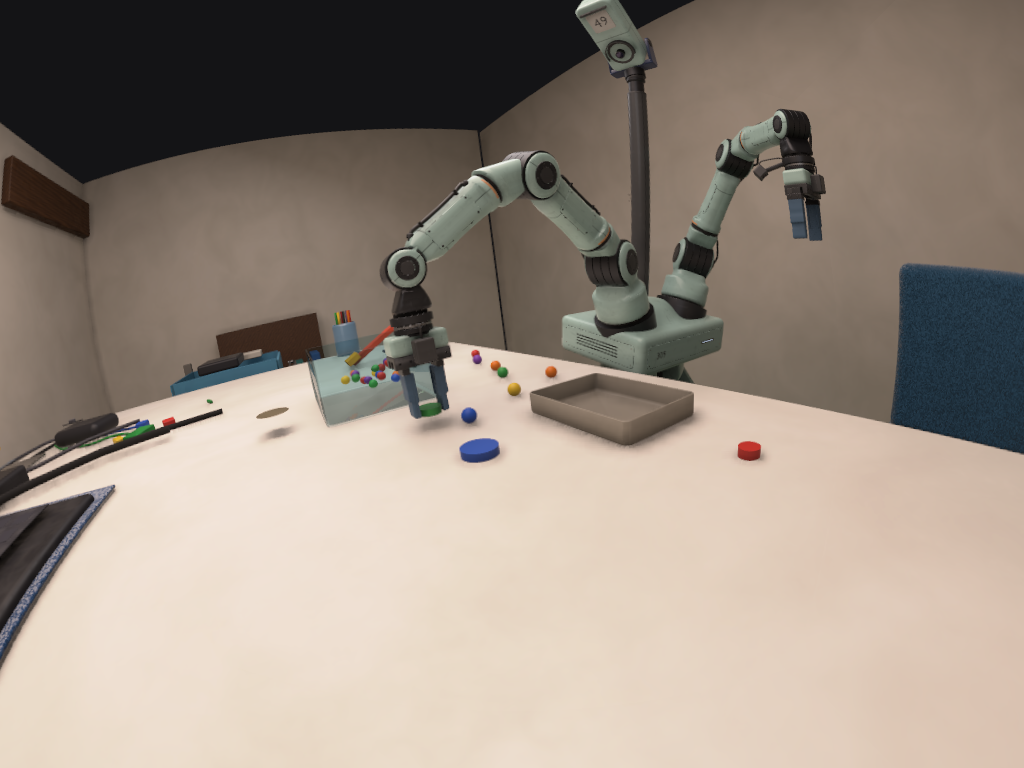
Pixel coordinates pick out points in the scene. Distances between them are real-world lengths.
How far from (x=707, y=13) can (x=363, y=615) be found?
8.284 feet

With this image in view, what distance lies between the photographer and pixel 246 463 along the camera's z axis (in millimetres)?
585

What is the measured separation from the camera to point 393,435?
2.134 feet

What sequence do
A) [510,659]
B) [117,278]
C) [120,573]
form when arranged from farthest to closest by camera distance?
[117,278] > [120,573] > [510,659]

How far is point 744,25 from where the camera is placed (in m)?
1.210

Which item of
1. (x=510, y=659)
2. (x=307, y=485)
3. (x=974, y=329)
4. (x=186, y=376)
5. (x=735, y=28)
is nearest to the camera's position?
(x=510, y=659)

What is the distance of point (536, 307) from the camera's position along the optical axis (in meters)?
3.307

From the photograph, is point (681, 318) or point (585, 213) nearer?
point (585, 213)

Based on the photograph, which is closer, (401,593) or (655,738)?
(655,738)

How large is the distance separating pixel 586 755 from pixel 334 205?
340.3 cm

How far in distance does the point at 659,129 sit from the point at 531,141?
4.032 ft

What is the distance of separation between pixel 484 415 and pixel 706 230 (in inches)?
31.64

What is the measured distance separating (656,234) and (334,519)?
2.211 m

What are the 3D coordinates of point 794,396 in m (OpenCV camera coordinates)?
(1.317, 0.058, 1.635)

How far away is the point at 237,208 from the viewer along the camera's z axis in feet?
7.974

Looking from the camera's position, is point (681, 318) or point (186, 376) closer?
point (681, 318)

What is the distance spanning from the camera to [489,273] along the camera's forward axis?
360.4 cm

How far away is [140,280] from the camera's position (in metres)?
2.116

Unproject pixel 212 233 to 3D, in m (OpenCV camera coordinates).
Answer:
(-2.197, -1.104, 2.366)

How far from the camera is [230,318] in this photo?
2.555m

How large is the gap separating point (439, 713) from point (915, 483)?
47.0cm

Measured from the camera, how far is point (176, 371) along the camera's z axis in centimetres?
237.7

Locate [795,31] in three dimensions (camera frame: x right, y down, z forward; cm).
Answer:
(122.6, -152.4, 103.1)
